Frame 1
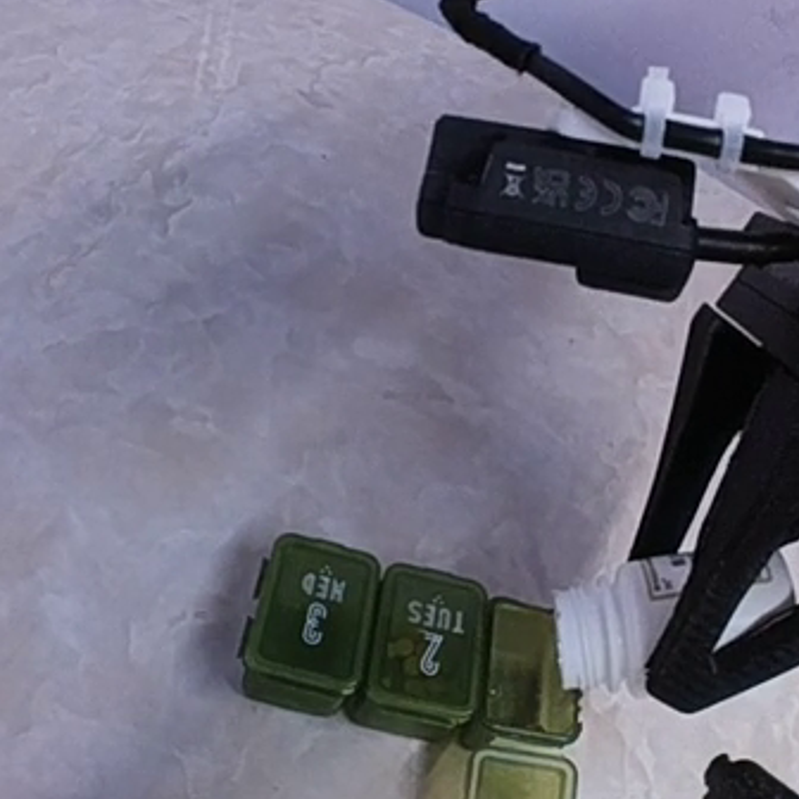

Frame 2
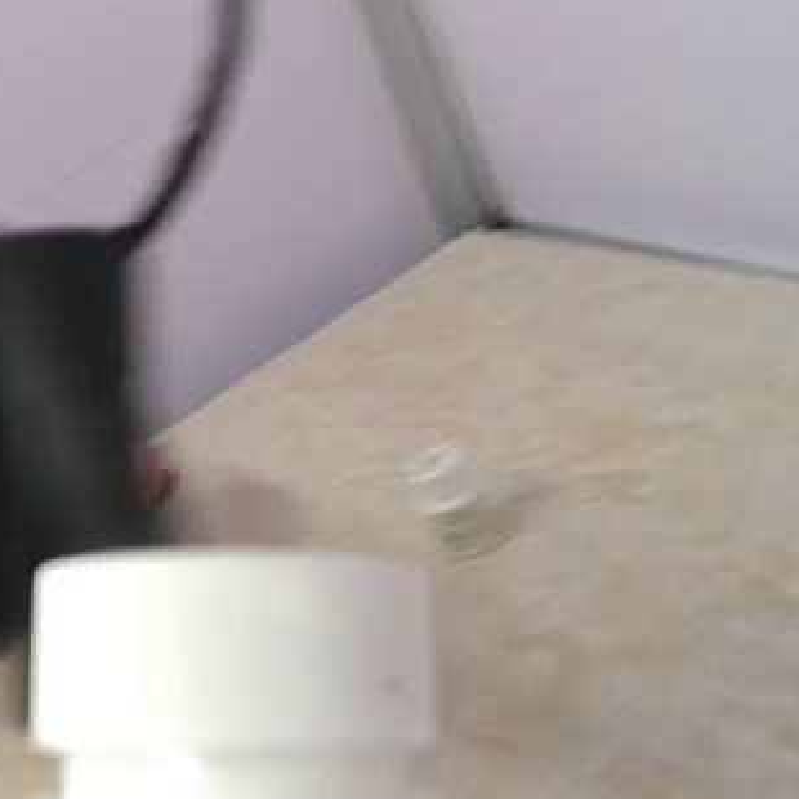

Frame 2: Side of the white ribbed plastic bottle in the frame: left.
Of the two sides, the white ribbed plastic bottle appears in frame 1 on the right.
